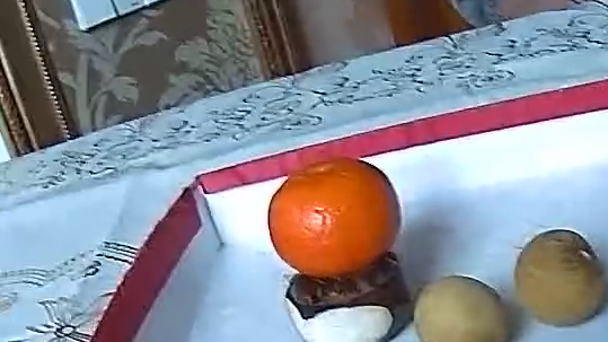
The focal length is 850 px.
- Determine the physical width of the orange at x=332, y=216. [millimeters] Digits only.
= 42
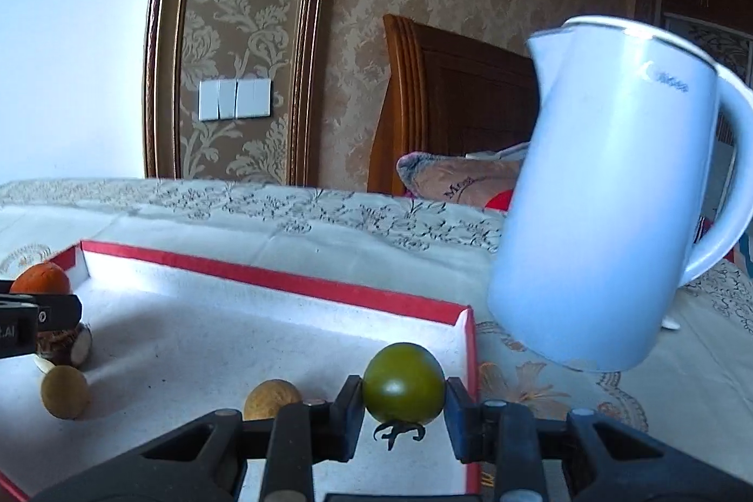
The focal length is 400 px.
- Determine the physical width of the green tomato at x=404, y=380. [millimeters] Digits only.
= 28
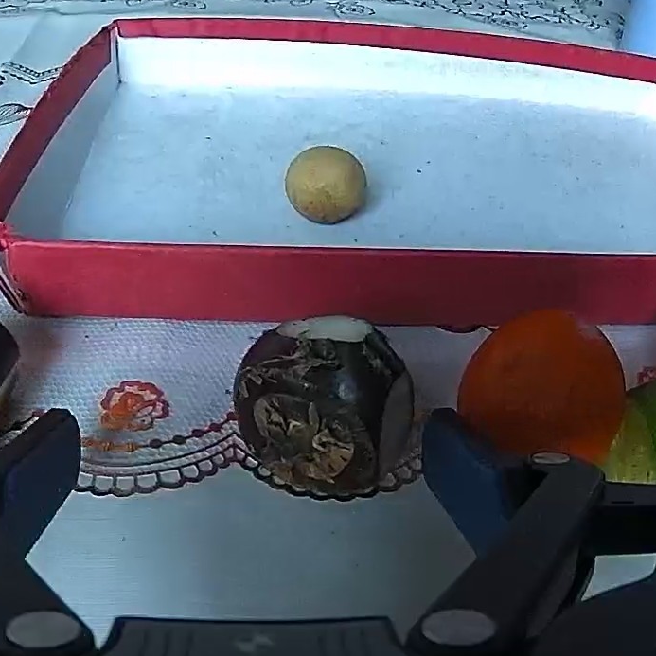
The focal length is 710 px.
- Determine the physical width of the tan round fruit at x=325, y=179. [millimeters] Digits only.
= 28
